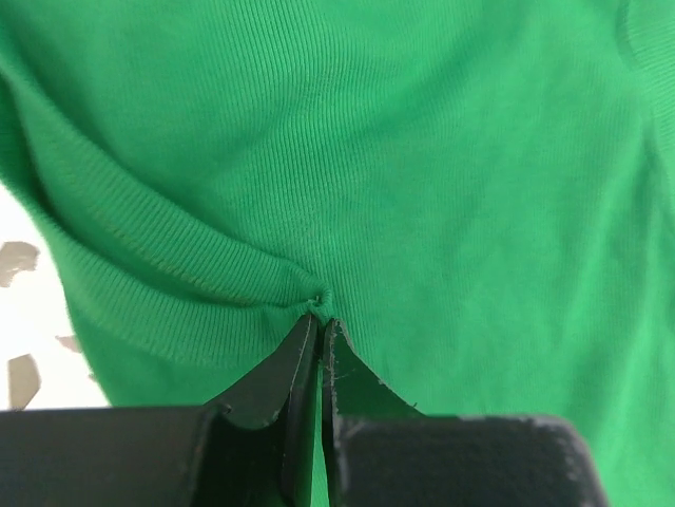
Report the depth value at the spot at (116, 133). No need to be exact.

Approximately 5 inches.

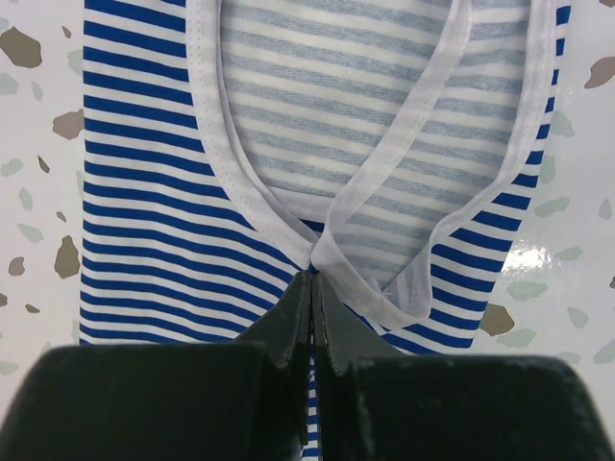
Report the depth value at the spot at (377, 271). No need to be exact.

Approximately 7 inches.

